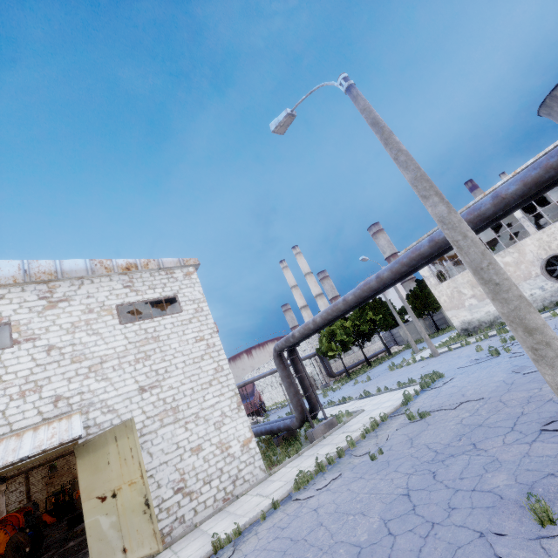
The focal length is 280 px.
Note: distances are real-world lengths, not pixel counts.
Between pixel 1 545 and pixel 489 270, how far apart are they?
34159 mm

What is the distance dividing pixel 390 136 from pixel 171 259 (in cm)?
1261

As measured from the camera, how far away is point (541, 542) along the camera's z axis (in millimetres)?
3814

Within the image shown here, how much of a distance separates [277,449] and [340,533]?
1152 centimetres

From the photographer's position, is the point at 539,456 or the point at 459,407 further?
the point at 459,407

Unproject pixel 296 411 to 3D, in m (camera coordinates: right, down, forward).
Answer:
(0.96, 7.15, 15.00)

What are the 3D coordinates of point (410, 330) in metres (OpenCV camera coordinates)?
(23.56, 9.16, 50.09)

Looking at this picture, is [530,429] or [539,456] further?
[530,429]

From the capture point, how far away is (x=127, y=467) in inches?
358

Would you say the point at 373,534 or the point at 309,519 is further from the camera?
the point at 309,519

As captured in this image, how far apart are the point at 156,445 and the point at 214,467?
259 cm

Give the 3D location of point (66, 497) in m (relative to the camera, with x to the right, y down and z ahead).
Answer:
(-35.03, 36.03, 46.03)

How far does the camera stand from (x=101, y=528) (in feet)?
29.2

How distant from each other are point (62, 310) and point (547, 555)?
1526 cm

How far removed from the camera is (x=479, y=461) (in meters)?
6.29

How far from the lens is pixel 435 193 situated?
530 cm

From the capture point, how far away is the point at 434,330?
159 ft

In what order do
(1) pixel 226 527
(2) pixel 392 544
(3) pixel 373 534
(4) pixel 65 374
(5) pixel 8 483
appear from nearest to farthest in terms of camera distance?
(2) pixel 392 544
(3) pixel 373 534
(1) pixel 226 527
(4) pixel 65 374
(5) pixel 8 483

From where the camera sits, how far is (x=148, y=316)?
18906 millimetres

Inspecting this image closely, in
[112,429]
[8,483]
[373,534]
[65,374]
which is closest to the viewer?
[373,534]

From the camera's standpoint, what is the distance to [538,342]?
171 inches

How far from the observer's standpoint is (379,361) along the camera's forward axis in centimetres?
4138

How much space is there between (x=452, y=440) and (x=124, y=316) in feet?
57.0
